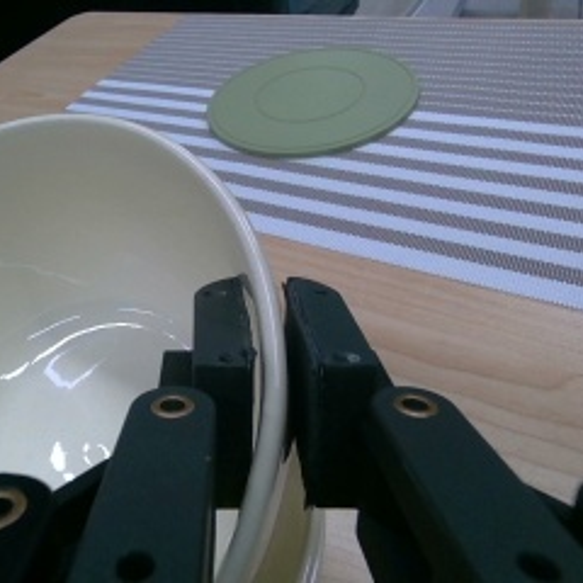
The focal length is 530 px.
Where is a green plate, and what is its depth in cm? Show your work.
Location: (317, 100)
Opposite edges: (207, 115), (419, 89)
Span in pixels = √((419 − 207)² + (115 − 89)²) = 214 px
Physical span ≈ 15.8 cm
Distance = focal length × physical span ÷ span in pixels = 530 × 15.8 ÷ 214 = 39.1 cm
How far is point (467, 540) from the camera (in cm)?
4.9
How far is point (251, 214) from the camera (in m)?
0.331
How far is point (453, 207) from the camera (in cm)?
29.8
